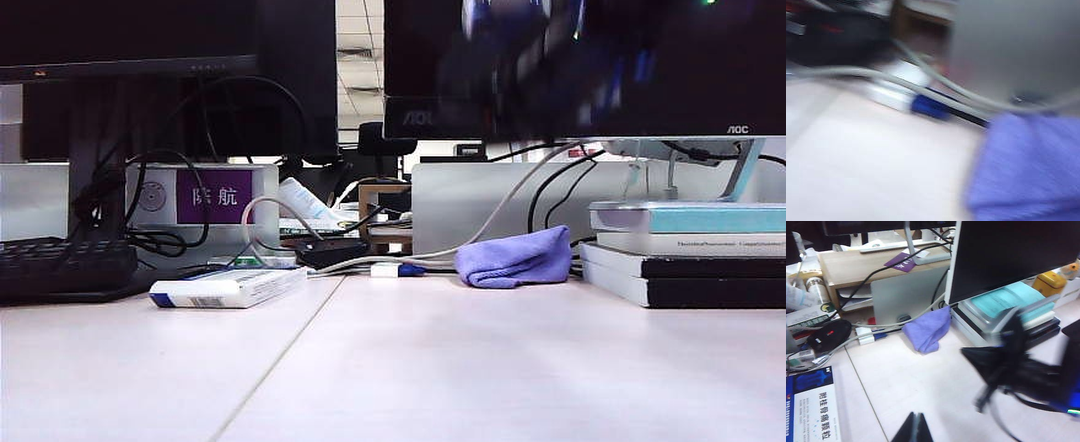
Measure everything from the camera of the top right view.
depth from camera for pixel [952, 176]
A) 64.4 cm
B) 34.1 cm
B
Depth of pixel [789, 9] from the viewer?
A) 44.8 cm
B) 22.9 cm
A
Figure out whether pixel [797, 166] or pixel [941, 110] is nearer the camera.
A) pixel [797, 166]
B) pixel [941, 110]
A
Guess how far pixel [844, 181] is from the lens.
A) 13.2 cm
B) 32.6 cm
C) 20.8 cm
B
Work out how far pixel [789, 9] is from pixel [844, 181].
A) 13.1 cm
B) 21.6 cm
B
Pixel [994, 45] closer than 70 cm to the lens?
A) Yes
B) No
A
Depth estimate for pixel [945, 76], please.
A) 41.0 cm
B) 84.1 cm
A
